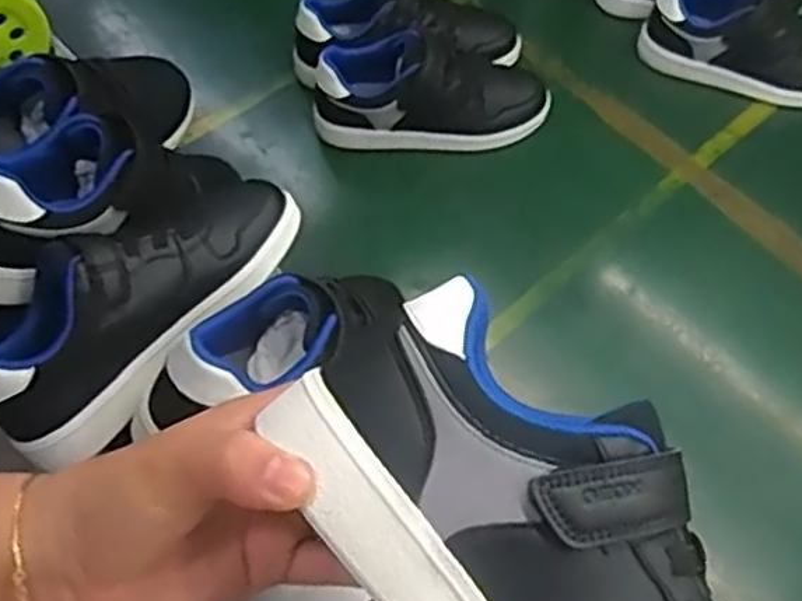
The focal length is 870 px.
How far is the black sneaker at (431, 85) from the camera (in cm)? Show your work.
Edges: (312, 91), (550, 92)
Real span parallel to the image plane ≈ 22.7 cm
Span in the image = sqrt((550 - 312)^2 + (92 - 91)^2) = 238 px
Distance = focal length * real span / span in the image = 870 * 22.7 / 238 = 83.0 cm
